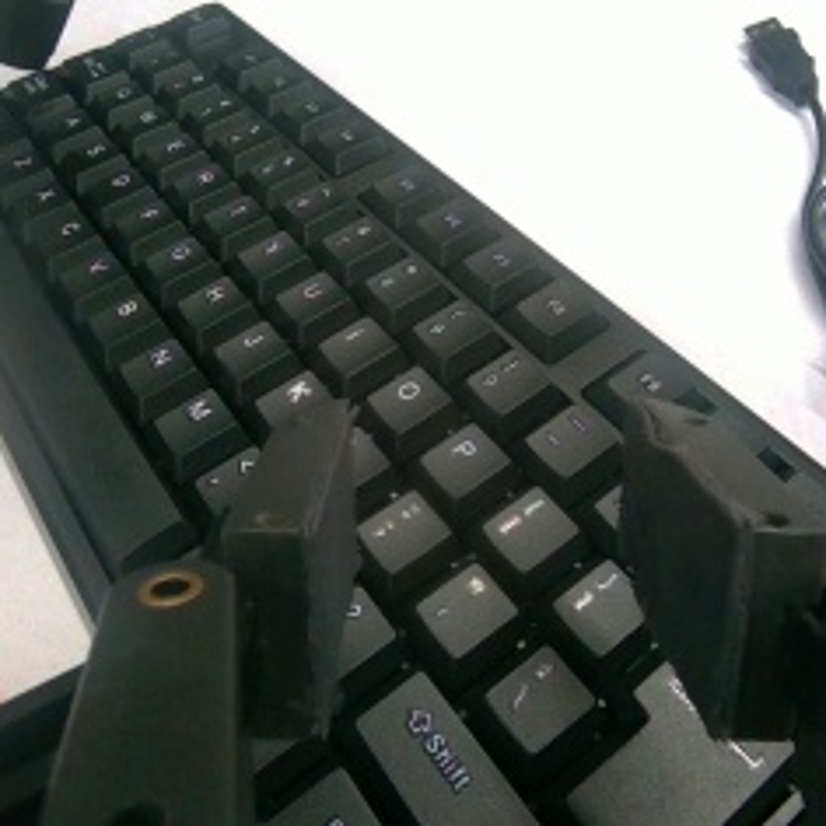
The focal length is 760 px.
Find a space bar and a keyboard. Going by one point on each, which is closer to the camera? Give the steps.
Space bar: at (138, 530), depth ~ 14.6 cm
Keyboard: at (208, 264), depth ~ 18.7 cm
Depths: 14.6 < 18.7
Closer to the camera: space bar
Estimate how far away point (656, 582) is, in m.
0.09
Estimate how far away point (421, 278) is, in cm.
17.8
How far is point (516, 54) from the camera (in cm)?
27.6
